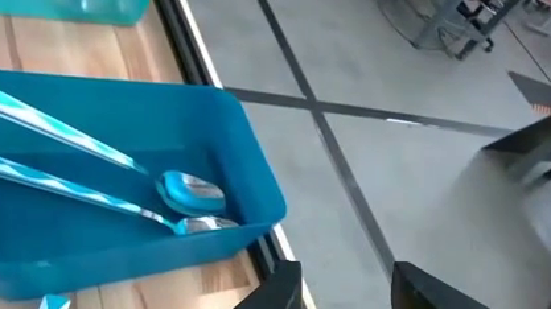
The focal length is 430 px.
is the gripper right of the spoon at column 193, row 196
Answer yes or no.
Yes
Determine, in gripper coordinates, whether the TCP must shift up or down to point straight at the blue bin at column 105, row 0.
Up
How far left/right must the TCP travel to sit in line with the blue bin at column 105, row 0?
Left by 20.3 cm
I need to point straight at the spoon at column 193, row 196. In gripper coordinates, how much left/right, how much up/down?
Left by 10.6 cm, then down by 5.2 cm
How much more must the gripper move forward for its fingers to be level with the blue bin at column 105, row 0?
~33.3 cm
